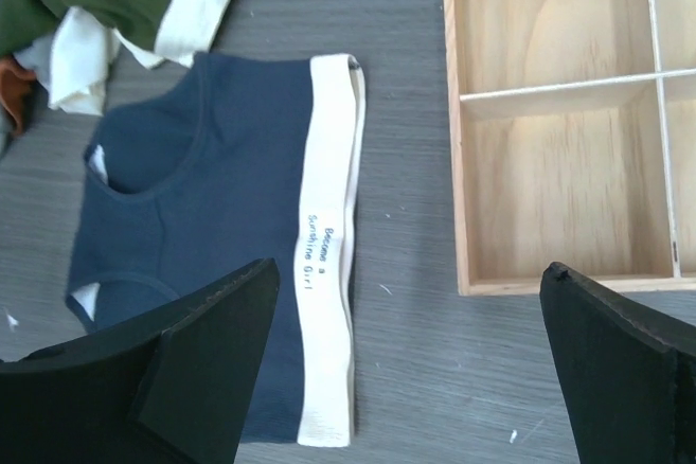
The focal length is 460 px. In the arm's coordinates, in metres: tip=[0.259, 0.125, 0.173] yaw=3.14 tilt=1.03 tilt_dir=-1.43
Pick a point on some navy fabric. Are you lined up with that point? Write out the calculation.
Navy fabric: at (190, 214)
Spot straight below the gripper: (455, 275)
Error right in the image ≈ -0.211 m
Error up in the image ≈ 0.049 m
Image right, in the arm's axes = (cos(yaw), sin(yaw)) = (cos(3.14), sin(3.14)) = (-1.000, 0.002)
Image up, in the arm's axes = (-sin(yaw), cos(yaw)) = (-0.002, -1.000)
Move = error right × image right + error up × image up = -0.211 × (-1.000, 0.002) + 0.049 × (-0.002, -1.000) = (0.211, -0.049) m
Target = tip + move = (0.259, 0.125) + (0.211, -0.049) = (0.470, 0.076) m
Length of the move = √(0.211² + (-0.049)²) = 0.217 m
Lined up (within 0.02 m)? 0.217 ≥ 0.02, so no
